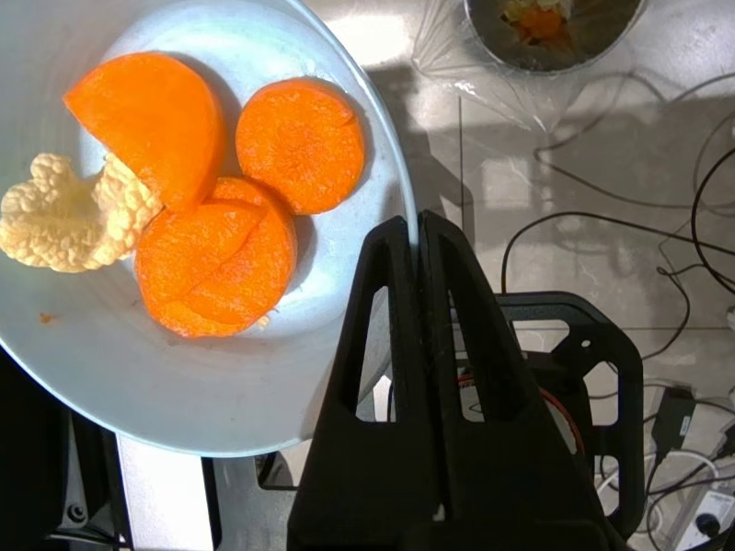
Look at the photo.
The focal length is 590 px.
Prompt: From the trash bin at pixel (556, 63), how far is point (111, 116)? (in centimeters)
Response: 69.4 cm

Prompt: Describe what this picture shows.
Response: A black gripper is at the rim of a pale blue-grey bowl holding thick orange slices and a yellowish cauliflower-like piece, above a tiled floor with cables and a lined container.

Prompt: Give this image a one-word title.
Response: Vegetables

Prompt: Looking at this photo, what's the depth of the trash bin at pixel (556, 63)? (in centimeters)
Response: 72.6 cm

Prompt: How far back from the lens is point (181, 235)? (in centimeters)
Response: 15.0 cm

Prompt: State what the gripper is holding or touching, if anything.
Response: The gripper's black jaws are closed on the rim of a pale bowl.

